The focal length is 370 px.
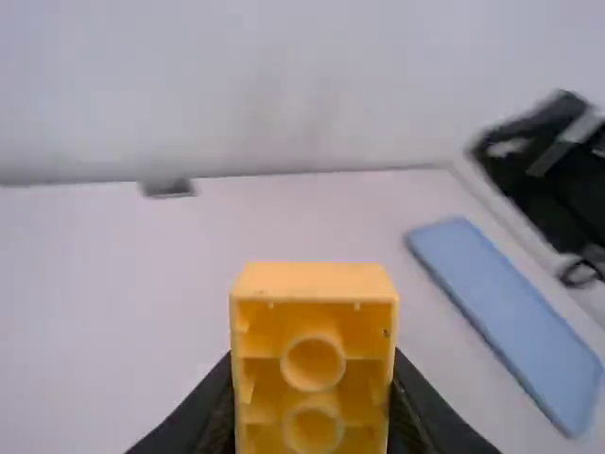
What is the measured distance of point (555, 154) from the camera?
8.28 inches

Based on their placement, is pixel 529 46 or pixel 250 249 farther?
pixel 529 46

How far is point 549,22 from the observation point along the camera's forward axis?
0.706m

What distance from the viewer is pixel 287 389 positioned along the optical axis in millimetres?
76

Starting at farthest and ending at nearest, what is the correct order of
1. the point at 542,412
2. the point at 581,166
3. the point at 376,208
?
1. the point at 376,208
2. the point at 542,412
3. the point at 581,166

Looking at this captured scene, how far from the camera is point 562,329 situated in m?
0.695

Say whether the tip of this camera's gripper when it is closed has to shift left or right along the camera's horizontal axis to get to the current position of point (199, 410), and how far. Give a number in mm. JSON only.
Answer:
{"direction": "left", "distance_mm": 19}

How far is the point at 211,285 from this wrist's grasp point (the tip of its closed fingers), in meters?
0.312

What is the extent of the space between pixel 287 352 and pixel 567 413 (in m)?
0.639

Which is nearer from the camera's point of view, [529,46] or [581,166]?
[581,166]

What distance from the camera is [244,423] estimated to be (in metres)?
0.074

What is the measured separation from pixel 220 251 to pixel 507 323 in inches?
19.33

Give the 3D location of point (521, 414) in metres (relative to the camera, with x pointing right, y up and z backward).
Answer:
(0.284, -0.248, -0.492)

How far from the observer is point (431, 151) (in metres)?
0.897

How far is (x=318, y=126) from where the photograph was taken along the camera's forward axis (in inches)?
22.86

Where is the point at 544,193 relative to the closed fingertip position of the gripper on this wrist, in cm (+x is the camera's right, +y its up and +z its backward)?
(14.0, 5.7, -12.5)

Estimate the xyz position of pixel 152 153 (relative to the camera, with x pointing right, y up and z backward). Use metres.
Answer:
(-0.190, 0.092, -0.442)

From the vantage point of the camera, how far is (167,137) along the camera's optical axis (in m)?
0.436

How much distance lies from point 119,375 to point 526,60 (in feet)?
2.932

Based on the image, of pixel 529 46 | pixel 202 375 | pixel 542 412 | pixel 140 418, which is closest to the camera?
pixel 140 418

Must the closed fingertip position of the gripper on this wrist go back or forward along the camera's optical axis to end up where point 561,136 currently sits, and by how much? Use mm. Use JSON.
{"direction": "forward", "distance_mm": 107}

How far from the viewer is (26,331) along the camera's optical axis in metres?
0.277

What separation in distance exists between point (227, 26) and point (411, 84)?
372 mm

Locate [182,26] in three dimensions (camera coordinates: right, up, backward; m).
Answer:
(-0.122, 0.194, -0.348)

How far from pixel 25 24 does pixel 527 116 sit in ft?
1.172

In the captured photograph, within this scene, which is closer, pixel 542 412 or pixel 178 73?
pixel 178 73

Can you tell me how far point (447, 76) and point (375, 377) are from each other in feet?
2.375
